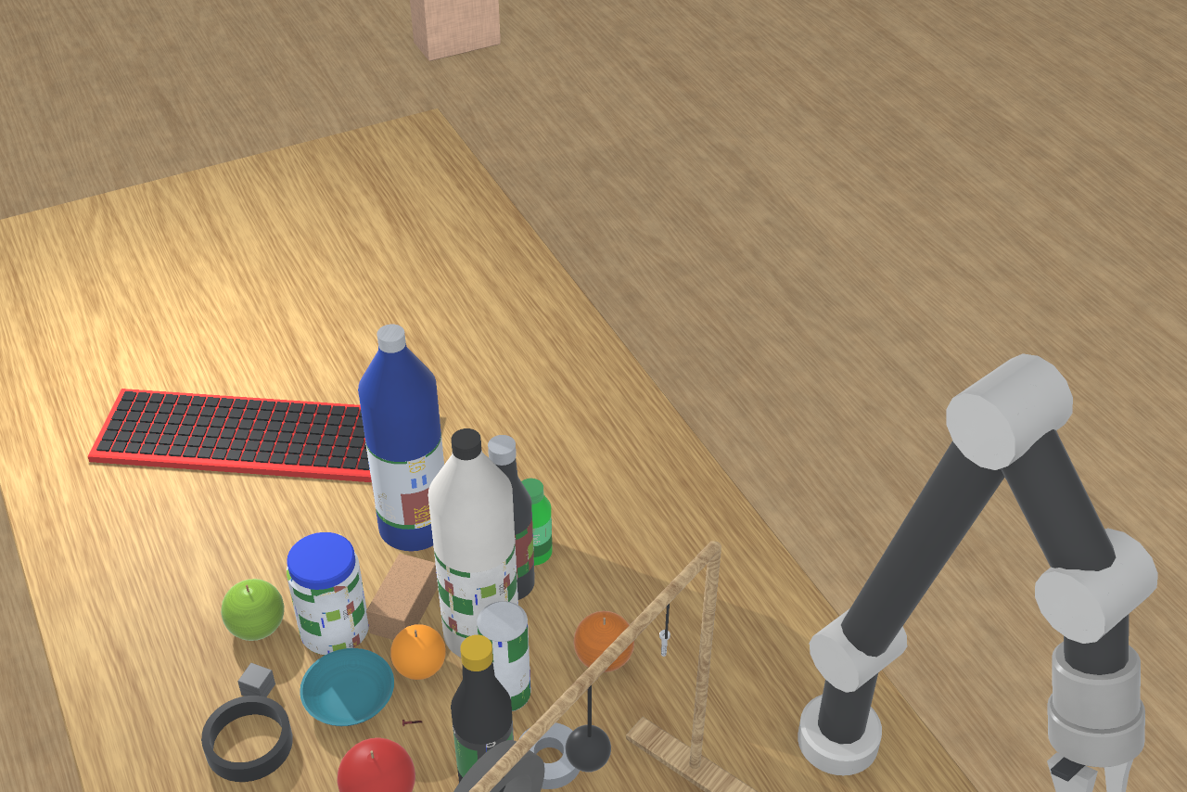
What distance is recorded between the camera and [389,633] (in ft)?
5.370

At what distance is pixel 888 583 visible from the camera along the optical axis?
1298 mm

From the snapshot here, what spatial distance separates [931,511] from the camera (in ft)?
3.947

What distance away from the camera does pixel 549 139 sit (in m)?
3.818

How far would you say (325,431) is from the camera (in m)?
1.870

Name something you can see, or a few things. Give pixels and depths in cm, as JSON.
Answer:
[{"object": "bowl", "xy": [347, 686], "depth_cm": 159.2}, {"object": "bottle", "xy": [471, 537], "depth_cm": 147.9}]

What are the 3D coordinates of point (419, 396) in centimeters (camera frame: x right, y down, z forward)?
(-19.3, 0.1, 159.1)

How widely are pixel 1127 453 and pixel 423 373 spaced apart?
6.175 ft

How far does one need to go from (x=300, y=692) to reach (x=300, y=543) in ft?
0.529

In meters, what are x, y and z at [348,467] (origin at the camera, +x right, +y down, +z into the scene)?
(-0.313, 0.092, 1.824)

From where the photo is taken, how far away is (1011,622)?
8.647ft

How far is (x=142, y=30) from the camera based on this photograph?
13.924 ft

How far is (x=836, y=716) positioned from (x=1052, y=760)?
29.6 centimetres

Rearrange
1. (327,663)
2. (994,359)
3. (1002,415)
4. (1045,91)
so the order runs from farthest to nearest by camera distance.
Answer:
1. (1045,91)
2. (994,359)
3. (327,663)
4. (1002,415)

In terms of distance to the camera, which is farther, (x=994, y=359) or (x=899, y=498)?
(x=994, y=359)

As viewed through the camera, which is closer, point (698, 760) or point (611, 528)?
point (698, 760)

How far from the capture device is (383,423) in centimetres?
159.8

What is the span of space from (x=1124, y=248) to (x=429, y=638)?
2.479 metres
